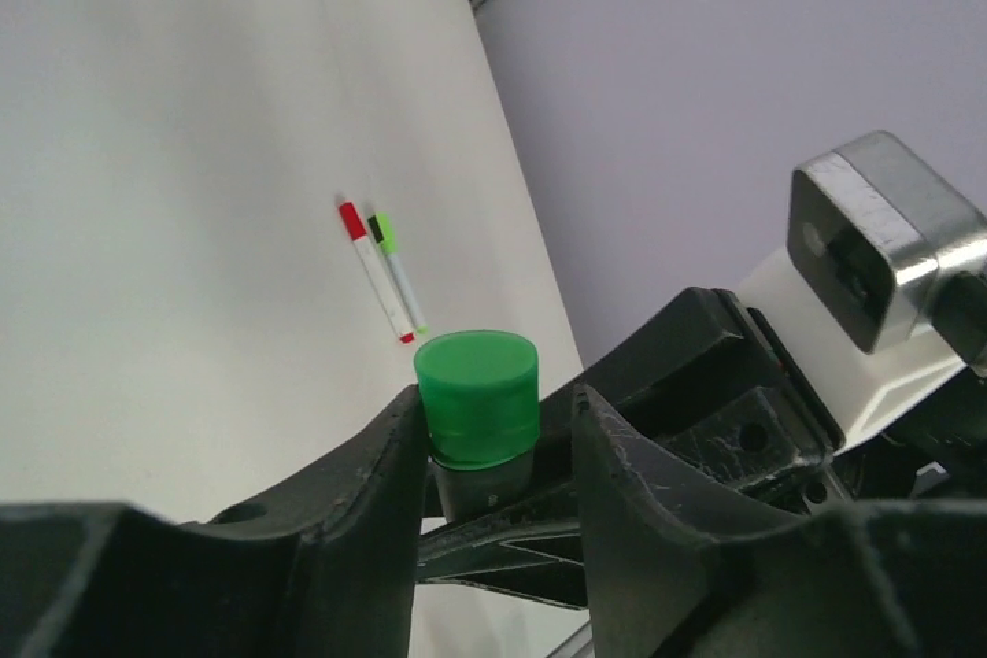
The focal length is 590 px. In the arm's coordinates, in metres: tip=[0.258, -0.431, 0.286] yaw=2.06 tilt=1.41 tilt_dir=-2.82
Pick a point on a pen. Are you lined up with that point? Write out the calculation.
Pen: at (400, 325)
Spot straight below the gripper: (143, 516)
Gap right in the image ~ 0.149 m
Gap up in the image ~ 0.164 m
Image right, in the arm's axes = (cos(yaw), sin(yaw)) = (cos(2.06), sin(2.06)) = (-0.470, 0.883)
Image up, in the arm's axes = (-sin(yaw), cos(yaw)) = (-0.883, -0.470)
Move = gap right * image right + gap up * image up = 0.149 * (-0.470, 0.883) + 0.164 * (-0.883, -0.470) = (-0.215, 0.054) m
Goal = tip + move = (0.258, -0.431) + (-0.215, 0.054) = (0.043, -0.377) m
Length of the move = sqrt((-0.215)**2 + 0.054**2) = 0.222 m
Lined up (within 0.02 m)? 0.222 >= 0.02, so no
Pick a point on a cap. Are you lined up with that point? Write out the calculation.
Cap: at (473, 363)
Spot straight below the gripper: (143, 516)
Gap right in the image ~ -0.016 m, ignoring height (the point only appears right of the landing spot because of the viewpoint)
Gap up in the image ~ 0.003 m
Image right, in the arm's axes = (cos(yaw), sin(yaw)) = (cos(2.06), sin(2.06)) = (-0.470, 0.883)
Image up, in the arm's axes = (-sin(yaw), cos(yaw)) = (-0.883, -0.470)
Move = gap right * image right + gap up * image up = -0.016 * (-0.470, 0.883) + 0.003 * (-0.883, -0.470) = (0.005, -0.016) m
Goal = tip + move = (0.258, -0.431) + (0.005, -0.016) = (0.263, -0.447) m
Length of the move = sqrt(0.005**2 + (-0.016)**2) = 0.017 m
Lined up (within 0.02 m)? 0.017 < 0.02, so yes
